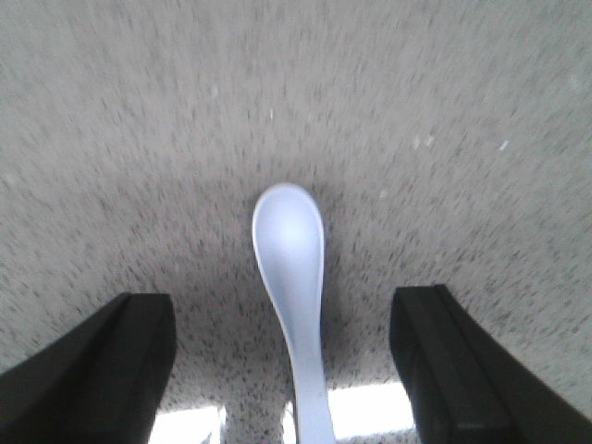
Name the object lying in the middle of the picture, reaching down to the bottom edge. It looks like a pale blue spoon or a similar spoon-shaped utensil.
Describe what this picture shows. A pale, spoon-like utensil lies on a speckled grey surface, with two dark, blurry gripper fingers on either side of it and bright white areas at the bottom.
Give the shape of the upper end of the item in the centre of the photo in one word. Rounded
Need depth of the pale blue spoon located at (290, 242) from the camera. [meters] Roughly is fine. 0.24 metres.
